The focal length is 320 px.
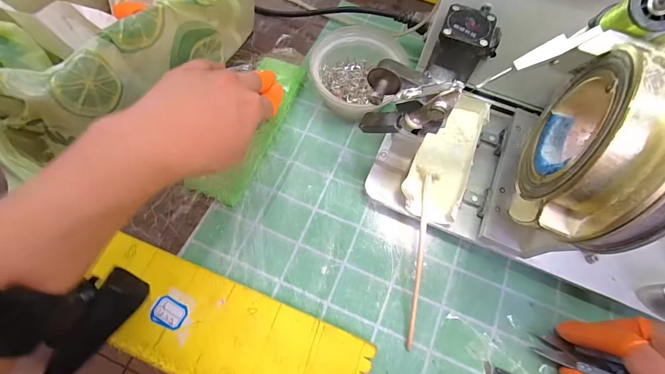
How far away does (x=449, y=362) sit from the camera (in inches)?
10.59

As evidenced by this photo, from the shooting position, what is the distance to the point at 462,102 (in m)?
0.33

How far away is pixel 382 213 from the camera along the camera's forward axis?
0.32 meters

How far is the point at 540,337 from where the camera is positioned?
276mm

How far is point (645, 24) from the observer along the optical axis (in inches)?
6.39

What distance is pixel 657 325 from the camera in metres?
0.23

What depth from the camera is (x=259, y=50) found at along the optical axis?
0.40 m

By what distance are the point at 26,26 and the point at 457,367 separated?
484 mm

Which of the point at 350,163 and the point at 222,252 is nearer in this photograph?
the point at 222,252

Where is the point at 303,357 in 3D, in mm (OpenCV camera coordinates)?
(-24, 139, 258)

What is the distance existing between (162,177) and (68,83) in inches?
4.61

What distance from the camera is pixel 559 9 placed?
262mm

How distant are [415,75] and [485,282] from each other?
7.97 inches

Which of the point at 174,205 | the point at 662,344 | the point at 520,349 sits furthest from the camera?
the point at 174,205

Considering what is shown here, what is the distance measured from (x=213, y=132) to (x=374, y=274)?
0.612ft

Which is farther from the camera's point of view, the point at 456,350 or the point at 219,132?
the point at 456,350

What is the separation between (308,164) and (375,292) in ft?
0.48

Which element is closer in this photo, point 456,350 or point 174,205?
point 456,350

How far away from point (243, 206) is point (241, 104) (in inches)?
4.17

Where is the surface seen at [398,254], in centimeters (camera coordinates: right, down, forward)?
(6.4, 6.5, 30.4)

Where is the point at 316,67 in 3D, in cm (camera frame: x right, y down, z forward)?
(-1.7, -12.3, 32.8)

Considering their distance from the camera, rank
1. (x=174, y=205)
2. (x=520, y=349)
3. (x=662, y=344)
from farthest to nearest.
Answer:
(x=174, y=205)
(x=520, y=349)
(x=662, y=344)

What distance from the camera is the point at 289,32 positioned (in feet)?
1.33
